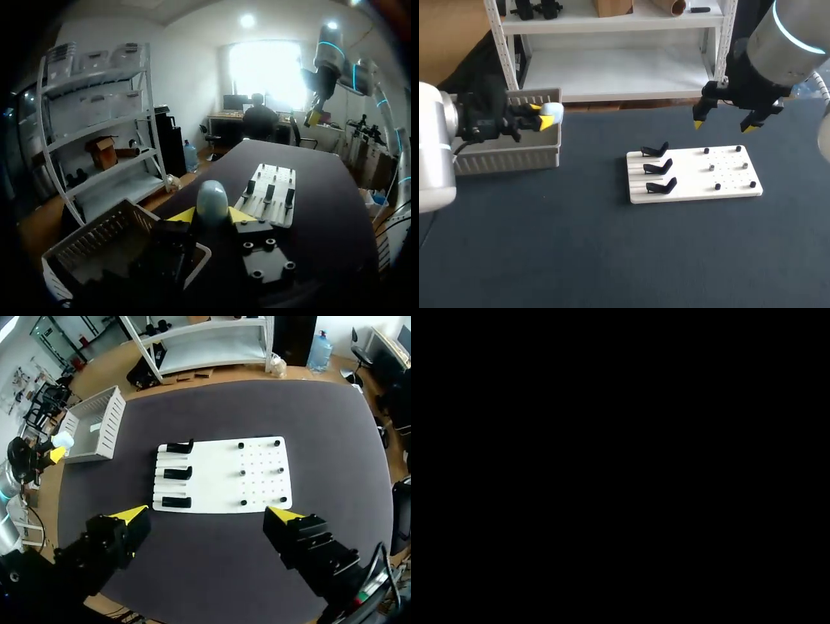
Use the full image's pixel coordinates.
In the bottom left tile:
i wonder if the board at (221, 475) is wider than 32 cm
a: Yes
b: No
b
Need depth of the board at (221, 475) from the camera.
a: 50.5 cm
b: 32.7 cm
b
